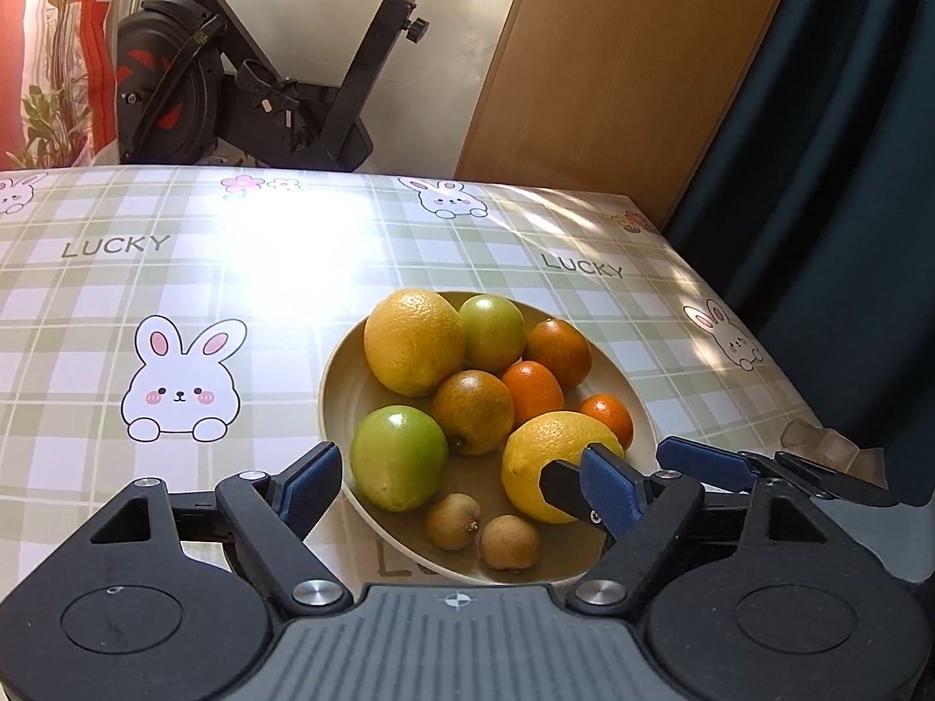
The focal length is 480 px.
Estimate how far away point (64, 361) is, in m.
0.213
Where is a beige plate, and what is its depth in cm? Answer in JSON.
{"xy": [339, 391], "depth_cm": 24.4}
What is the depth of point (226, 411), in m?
0.233
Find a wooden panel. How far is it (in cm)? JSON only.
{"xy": [630, 32], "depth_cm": 47.3}
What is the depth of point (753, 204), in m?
0.509
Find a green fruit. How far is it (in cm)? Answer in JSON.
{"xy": [398, 455], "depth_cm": 20.0}
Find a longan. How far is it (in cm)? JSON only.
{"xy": [452, 520], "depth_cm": 20.3}
